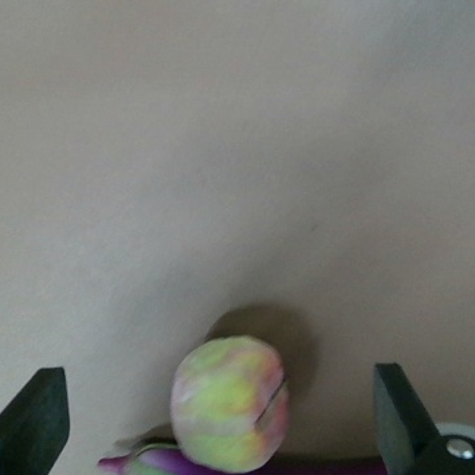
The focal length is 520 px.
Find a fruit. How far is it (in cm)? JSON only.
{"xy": [230, 403], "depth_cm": 29.2}
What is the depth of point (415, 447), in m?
0.113
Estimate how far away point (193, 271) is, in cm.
34.7
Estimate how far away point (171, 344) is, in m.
0.364
